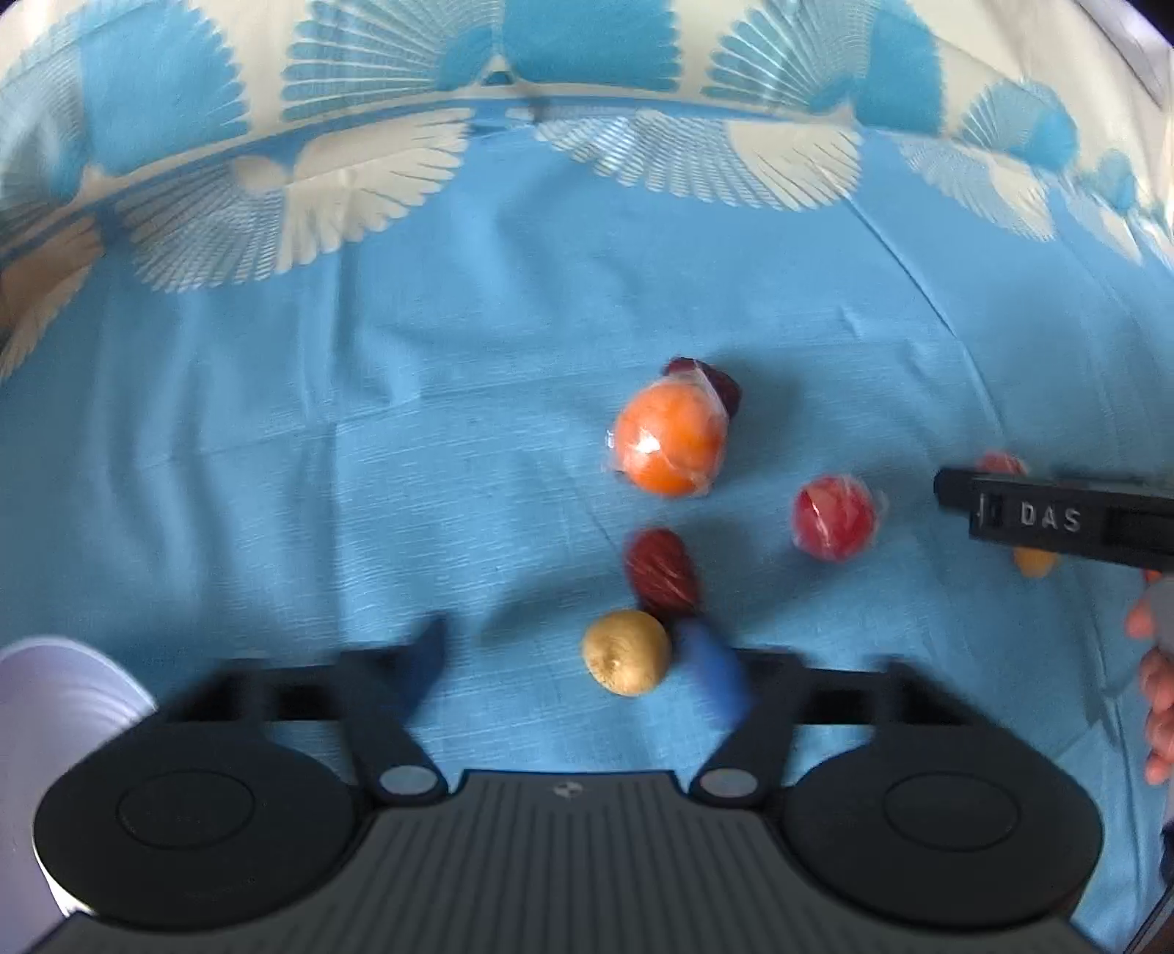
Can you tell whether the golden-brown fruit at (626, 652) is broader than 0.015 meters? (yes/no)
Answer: Yes
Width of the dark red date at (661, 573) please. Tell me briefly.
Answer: 0.021 meters, roughly.
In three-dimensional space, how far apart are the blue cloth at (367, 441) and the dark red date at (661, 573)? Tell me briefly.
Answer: Roughly 0.121 meters in a straight line.
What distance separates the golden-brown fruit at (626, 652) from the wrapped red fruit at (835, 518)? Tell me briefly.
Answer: The distance is about 0.084 meters.
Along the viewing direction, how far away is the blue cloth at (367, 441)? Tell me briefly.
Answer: Looks like 0.201 meters.
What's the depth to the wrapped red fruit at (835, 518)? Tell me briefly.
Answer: It's roughly 0.168 meters from the lens.
